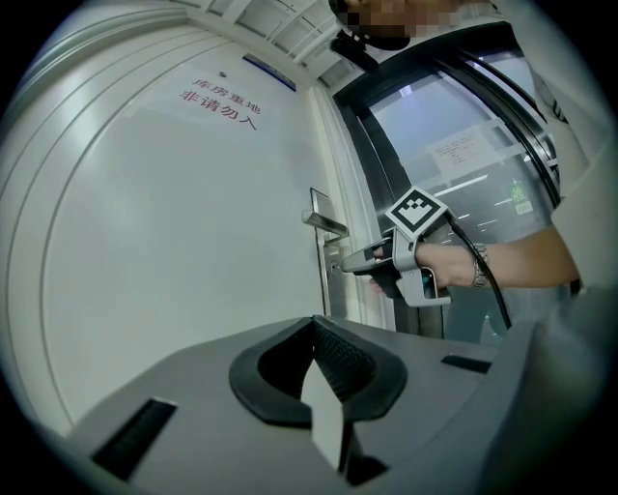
In the comparison between the point at (363, 154) and the point at (287, 143), the closer to the camera is the point at (287, 143).
From the lens, the point at (311, 249) is about 30.0 cm away.
Straight-line distance, the point at (400, 161) to the point at (311, 249): 76.0 cm.
Weighing the point at (288, 244) against the point at (400, 161) for camera distance, the nearer is the point at (288, 244).
The camera's distance to the point at (224, 209) comes out to 19.0 cm.
The z-distance from the camera to the point at (294, 255) is 26.4 cm.
